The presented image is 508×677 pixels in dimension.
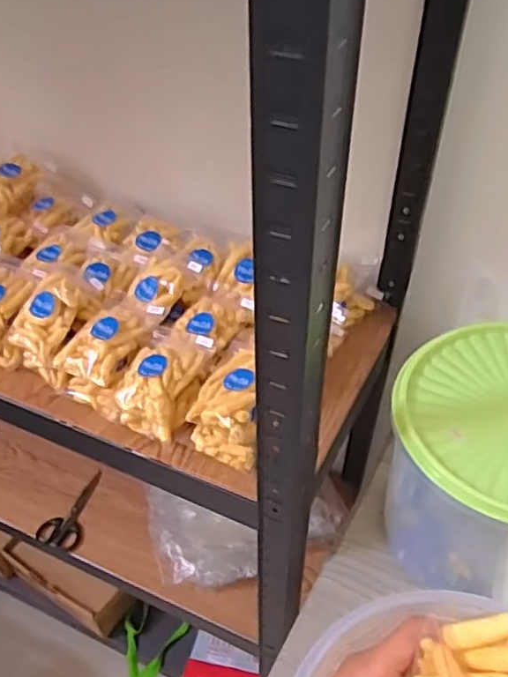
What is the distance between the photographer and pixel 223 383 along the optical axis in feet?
1.960

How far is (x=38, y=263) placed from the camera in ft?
2.434

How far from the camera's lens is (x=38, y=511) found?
0.978 meters

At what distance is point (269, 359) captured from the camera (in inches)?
16.86

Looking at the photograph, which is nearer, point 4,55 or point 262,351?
point 262,351

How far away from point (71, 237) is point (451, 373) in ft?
1.523

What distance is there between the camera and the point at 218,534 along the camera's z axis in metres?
0.880

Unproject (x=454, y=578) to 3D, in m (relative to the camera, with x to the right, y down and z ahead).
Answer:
(0.194, 0.235, 0.596)

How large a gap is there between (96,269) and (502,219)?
1.391 ft

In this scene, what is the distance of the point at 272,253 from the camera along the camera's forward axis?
1.222 ft

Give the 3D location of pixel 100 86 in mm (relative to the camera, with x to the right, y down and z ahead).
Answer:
(-212, -334, 935)

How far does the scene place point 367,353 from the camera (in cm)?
69.6

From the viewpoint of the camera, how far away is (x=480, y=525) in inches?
24.36

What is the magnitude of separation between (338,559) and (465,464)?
0.194m

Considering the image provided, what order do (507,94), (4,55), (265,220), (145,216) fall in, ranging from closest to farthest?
(265,220), (507,94), (145,216), (4,55)

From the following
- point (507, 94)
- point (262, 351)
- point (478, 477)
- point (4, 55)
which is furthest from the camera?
point (4, 55)

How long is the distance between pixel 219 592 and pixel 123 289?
1.448 feet

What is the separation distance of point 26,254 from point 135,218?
13.9 centimetres

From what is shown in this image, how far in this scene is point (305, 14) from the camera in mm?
286

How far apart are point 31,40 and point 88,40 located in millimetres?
79

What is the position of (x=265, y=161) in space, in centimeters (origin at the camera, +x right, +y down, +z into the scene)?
(0.5, -8.4, 33.6)

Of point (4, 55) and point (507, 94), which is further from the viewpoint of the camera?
point (4, 55)
